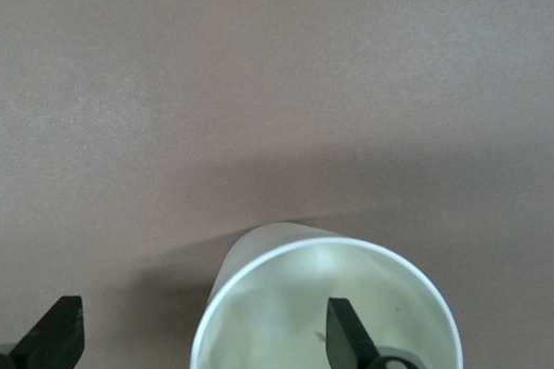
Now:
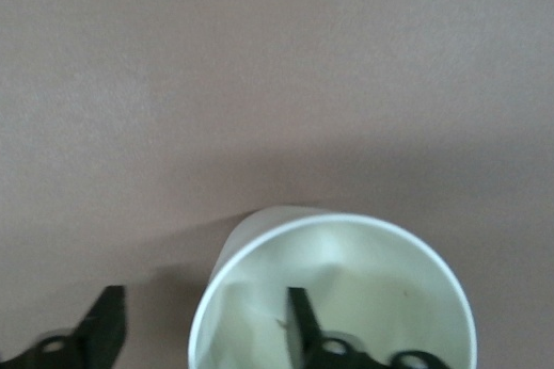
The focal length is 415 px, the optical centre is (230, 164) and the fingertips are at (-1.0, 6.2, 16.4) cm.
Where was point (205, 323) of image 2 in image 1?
[206, 336]
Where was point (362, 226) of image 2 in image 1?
[357, 247]
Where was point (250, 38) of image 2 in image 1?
[246, 61]
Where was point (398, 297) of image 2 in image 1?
[391, 311]
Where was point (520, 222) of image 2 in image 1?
[510, 235]
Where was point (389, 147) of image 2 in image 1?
[382, 164]
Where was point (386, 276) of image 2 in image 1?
[380, 291]
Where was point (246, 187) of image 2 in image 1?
[245, 204]
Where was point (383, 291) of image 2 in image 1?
[377, 305]
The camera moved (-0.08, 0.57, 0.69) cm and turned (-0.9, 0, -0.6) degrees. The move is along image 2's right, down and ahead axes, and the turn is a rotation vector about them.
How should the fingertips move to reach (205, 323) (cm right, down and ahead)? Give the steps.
In image 1: (206, 336)
Lens distortion: small
With the camera's turn undone = (206, 336) rotated by (0.9, 0, 0.6) degrees = (204, 328)
Disparity in y = 328 − 323 = 5 px, too small to triangulate
Depth ≈ 12.5 cm
Right of the camera = (x − centre x) × depth / focal length = (205 − 230) × 12.5 / 415 = -0.8 cm
Down from the camera = (y − centre y) × depth / focal length = (323 − 164) × 12.5 / 415 = 4.8 cm
From the fingertips = (right, down, depth) − fingertips = (-0.8, 4.8, 12.5) − (-1.0, 6.2, 16.4) = (0.2, -1.4, -3.9) cm
Would closing now pinch that exact spot? maybe
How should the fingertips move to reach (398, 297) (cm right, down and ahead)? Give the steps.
In image 1: (391, 311)
Lens distortion: small
With the camera's turn undone = (391, 311) rotated by (0.9, 0, 0.6) degrees = (389, 305)
Disparity in x = 389 − 398 = -9 px, too small to triangulate
Depth ≈ 14.7 cm
Right of the camera = (x − centre x) × depth / focal length = (398 − 230) × 14.7 / 415 = 6.0 cm
Down from the camera = (y − centre y) × depth / focal length = (297 − 164) × 14.7 / 415 = 4.7 cm
From the fingertips = (right, down, depth) − fingertips = (6.0, 4.7, 14.7) − (-1.0, 6.2, 16.4) = (7.0, -1.5, -1.7) cm
Would closing now pinch that exact spot? no
